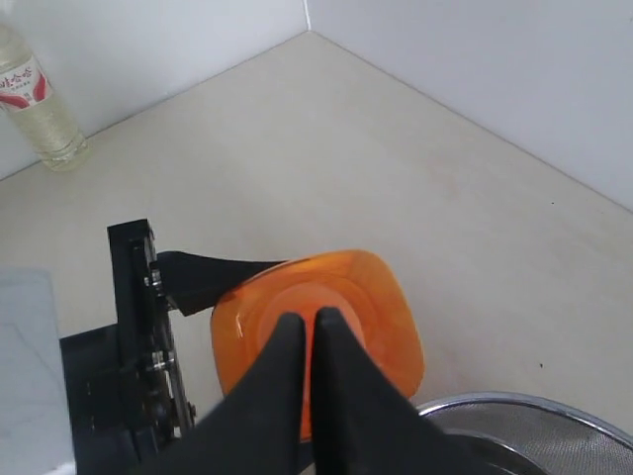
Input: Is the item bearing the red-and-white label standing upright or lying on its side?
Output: It is standing upright.
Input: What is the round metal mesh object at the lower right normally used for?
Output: Straining or sifting food
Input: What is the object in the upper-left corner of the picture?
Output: It is a bottle containing a pale liquid.
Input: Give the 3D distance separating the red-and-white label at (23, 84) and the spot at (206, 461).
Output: 0.626 m.
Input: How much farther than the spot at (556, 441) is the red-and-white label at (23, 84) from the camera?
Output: 0.283 m.
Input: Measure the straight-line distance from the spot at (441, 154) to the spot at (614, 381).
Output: 0.283 m.
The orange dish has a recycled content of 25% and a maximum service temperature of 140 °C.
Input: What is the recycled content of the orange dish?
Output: 25%
